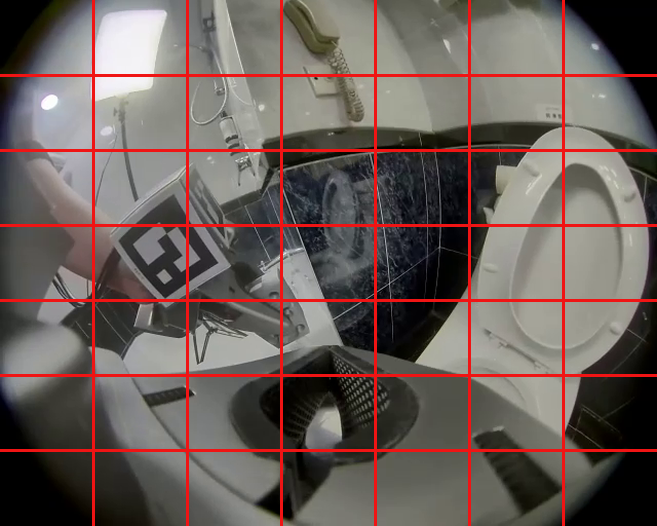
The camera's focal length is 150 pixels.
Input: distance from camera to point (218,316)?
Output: 126 millimetres
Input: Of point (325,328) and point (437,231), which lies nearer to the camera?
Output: point (325,328)
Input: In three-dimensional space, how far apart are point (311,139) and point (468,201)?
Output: 547 millimetres
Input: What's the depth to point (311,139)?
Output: 259 millimetres
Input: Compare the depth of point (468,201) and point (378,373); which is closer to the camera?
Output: point (378,373)
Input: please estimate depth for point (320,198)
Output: 312 millimetres
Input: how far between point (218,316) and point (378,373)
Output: 143 millimetres
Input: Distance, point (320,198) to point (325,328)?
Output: 376 millimetres
